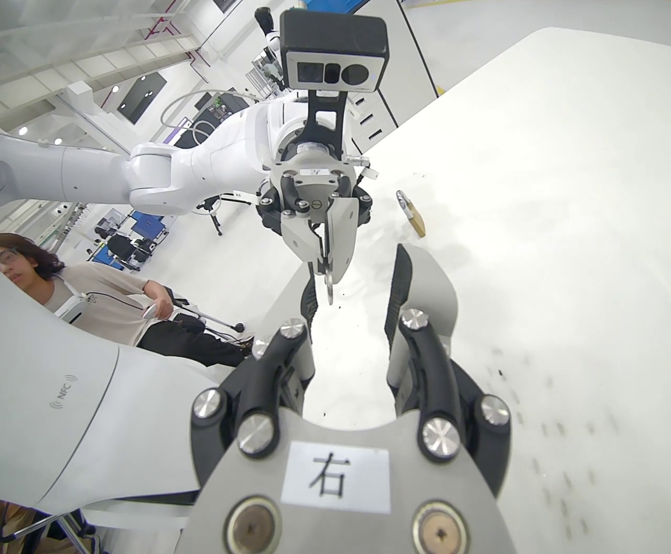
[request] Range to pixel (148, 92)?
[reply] About 186.0 inches.
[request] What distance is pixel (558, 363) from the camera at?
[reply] About 6.8 inches.
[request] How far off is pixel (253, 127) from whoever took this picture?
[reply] About 12.0 inches.
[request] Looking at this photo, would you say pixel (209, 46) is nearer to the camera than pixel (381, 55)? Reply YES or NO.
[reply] NO.
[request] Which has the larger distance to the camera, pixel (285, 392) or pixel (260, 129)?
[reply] Pixel (260, 129).
